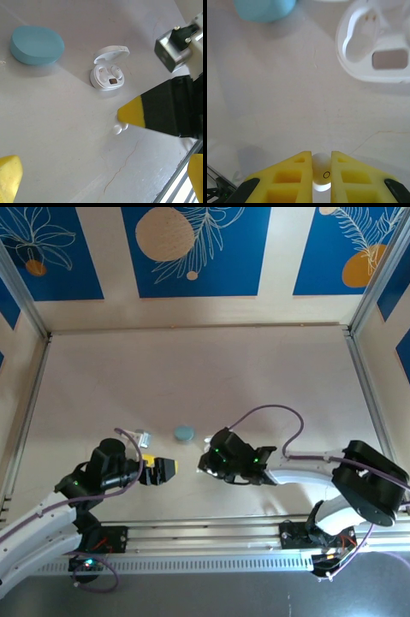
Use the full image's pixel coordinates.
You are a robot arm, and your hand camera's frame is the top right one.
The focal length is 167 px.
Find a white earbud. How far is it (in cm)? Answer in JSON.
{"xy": [321, 173], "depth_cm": 8.7}
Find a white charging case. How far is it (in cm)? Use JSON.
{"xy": [396, 63], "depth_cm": 7.2}
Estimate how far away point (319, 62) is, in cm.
12.3
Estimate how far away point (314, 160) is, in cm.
9.1
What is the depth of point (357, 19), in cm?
8.4
